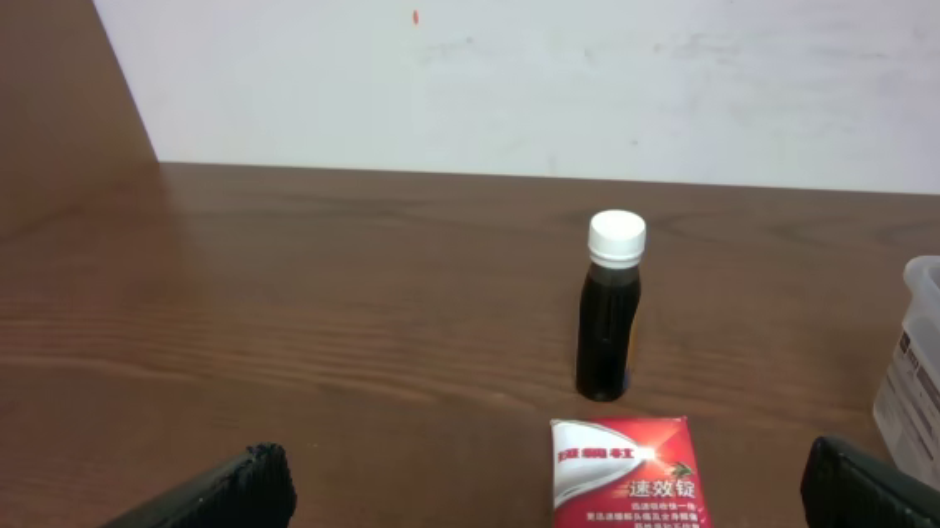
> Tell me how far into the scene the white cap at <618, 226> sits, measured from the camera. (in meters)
0.281 m
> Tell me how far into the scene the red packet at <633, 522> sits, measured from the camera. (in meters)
0.224 m
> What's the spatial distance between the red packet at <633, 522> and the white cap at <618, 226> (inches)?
5.5 in
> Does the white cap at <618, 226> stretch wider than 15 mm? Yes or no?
Yes
